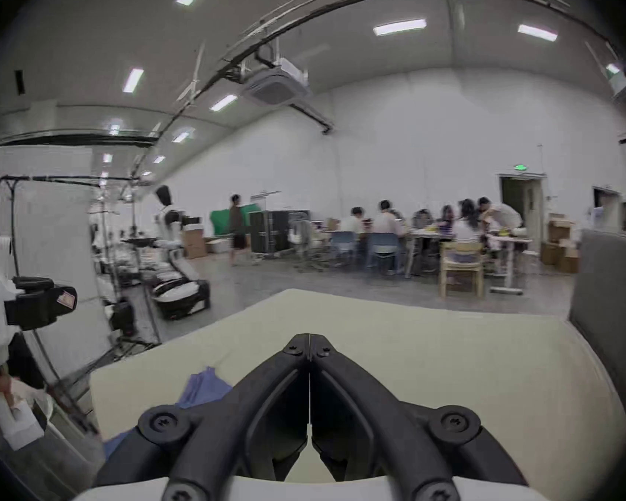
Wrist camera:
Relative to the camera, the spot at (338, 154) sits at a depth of 600.4cm.
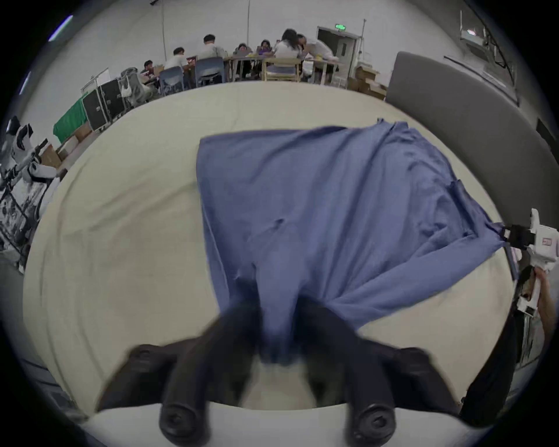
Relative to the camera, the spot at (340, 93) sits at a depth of 71.5cm.
